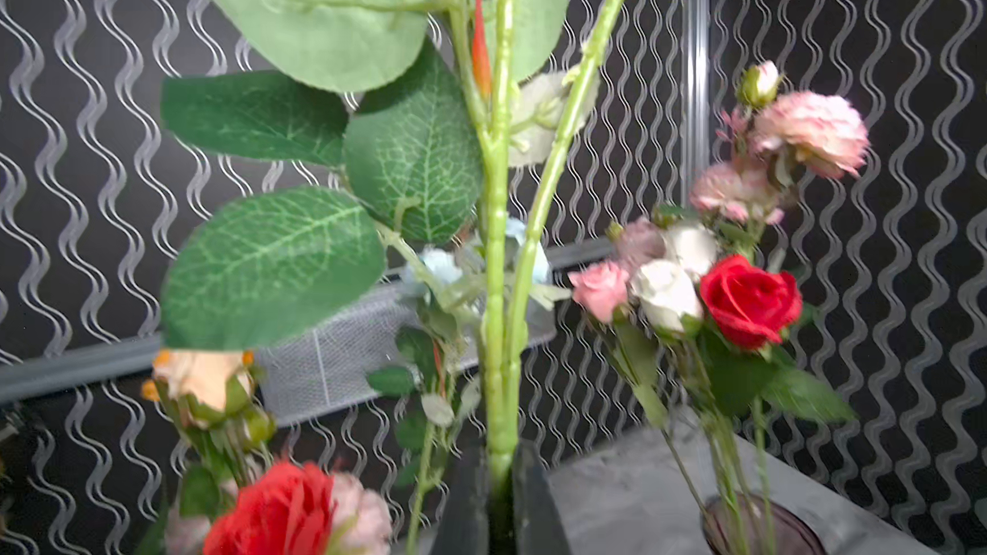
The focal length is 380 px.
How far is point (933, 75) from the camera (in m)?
0.481
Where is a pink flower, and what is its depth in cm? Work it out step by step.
Pixel: (600, 285)
Opposite edges: (583, 306), (617, 263)
Size in the image = √((617 - 583)² + (306 - 263)²) = 55 px
Physical size ≈ 5.4 cm
Depth = focal length × physical size / size in the image = 380 × 5.4 / 55 = 37.3 cm
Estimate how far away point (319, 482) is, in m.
0.236
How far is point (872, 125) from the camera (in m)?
0.545
